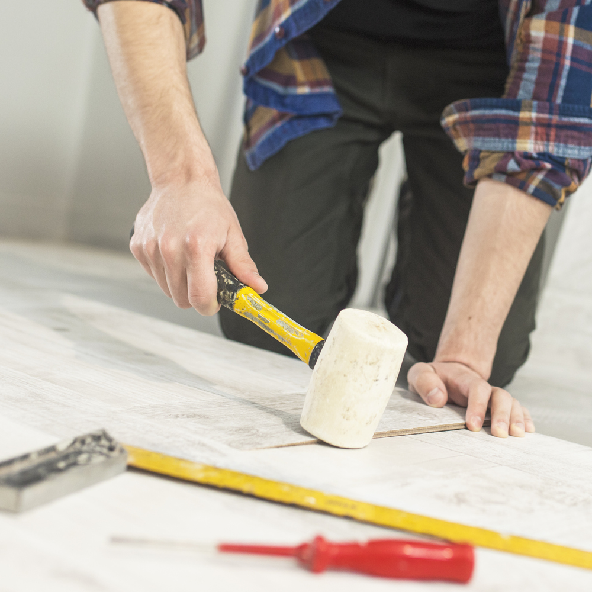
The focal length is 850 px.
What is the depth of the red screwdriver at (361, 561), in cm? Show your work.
Edges: (217, 545), (474, 564)
Physical span parallel to the image plane: about 16.9 cm
Apparent span = sqrt((474 - 217)^2 + (564 - 545)^2) = 258 px
Depth = focal length * physical span / apparent span = 850 * 16.9 / 258 = 55.7 cm
